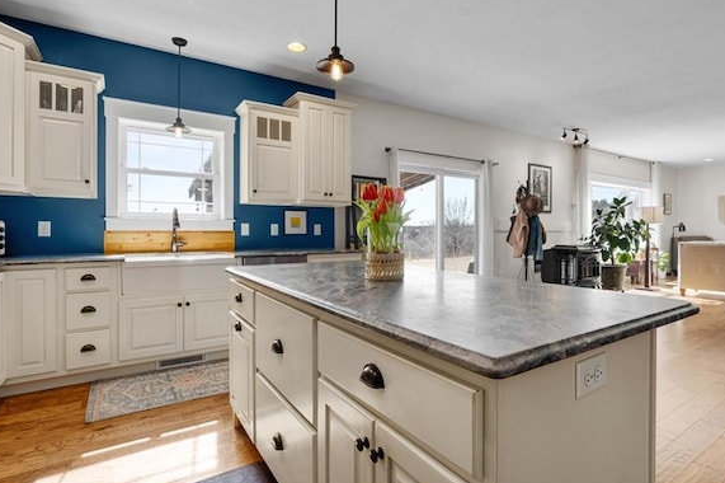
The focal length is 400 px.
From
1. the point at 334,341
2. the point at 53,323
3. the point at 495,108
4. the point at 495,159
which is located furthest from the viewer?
the point at 495,159

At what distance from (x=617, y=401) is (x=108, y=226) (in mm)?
3679

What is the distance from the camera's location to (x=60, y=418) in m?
2.38

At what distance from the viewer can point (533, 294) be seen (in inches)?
52.9

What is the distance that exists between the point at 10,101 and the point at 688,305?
3722 millimetres

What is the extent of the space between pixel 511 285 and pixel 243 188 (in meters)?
2.94

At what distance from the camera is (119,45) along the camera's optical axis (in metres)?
3.40

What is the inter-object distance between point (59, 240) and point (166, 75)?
1.66 m

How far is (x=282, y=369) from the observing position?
1.50 meters

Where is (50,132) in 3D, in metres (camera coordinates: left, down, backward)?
(2.24, -0.78, -2.90)

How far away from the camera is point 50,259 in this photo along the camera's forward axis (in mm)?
2705

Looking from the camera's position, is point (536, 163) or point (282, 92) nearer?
point (282, 92)

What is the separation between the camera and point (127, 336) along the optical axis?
2969 mm

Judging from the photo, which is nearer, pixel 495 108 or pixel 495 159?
pixel 495 108

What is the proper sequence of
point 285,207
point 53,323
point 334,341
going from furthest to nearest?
point 285,207, point 53,323, point 334,341

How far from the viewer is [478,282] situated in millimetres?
1633

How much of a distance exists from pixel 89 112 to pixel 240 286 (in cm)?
214

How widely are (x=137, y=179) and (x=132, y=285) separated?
3.63 feet

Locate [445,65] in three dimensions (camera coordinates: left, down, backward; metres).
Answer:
(-0.79, -1.67, -3.79)

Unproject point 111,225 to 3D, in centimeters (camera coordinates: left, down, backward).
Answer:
(210, -13, -337)

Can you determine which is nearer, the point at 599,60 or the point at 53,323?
the point at 53,323

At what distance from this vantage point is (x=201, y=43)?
340cm

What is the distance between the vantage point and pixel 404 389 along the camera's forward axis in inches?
34.5
